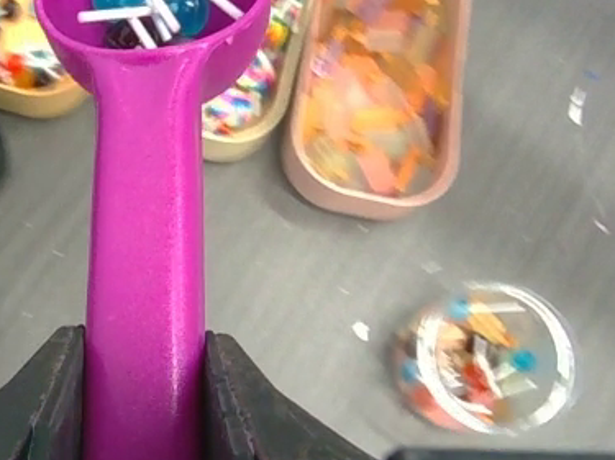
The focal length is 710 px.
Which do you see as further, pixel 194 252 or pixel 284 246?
pixel 284 246

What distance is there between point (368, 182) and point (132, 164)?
1.129 feet

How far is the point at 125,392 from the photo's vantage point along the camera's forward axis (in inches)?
4.76

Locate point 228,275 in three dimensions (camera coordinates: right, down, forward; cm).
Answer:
(-5.1, 2.9, 45.1)

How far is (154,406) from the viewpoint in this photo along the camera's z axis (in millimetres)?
121

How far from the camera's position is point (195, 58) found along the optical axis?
15.1cm

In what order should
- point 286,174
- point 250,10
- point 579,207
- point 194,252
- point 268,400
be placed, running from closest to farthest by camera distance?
1. point 268,400
2. point 194,252
3. point 250,10
4. point 286,174
5. point 579,207

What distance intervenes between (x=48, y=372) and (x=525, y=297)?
1.246 ft

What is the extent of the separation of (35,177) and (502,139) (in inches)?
12.64

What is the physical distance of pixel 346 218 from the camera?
484 millimetres

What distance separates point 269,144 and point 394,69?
0.325 feet

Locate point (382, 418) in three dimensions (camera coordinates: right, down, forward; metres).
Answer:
(0.044, 0.116, 0.450)

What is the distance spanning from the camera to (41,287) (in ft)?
1.37

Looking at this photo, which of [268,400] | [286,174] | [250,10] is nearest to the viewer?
[268,400]

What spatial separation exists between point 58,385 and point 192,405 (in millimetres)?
31

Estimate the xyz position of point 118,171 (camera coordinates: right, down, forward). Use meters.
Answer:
(-0.038, -0.012, 0.138)

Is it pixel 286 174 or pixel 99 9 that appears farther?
pixel 286 174

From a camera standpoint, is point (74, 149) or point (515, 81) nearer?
point (74, 149)

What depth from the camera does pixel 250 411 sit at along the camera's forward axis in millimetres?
95

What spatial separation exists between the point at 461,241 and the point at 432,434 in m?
0.13

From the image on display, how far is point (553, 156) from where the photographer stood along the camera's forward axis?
0.54 metres

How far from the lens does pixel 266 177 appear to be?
47.8 cm

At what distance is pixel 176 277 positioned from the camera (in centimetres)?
13.1
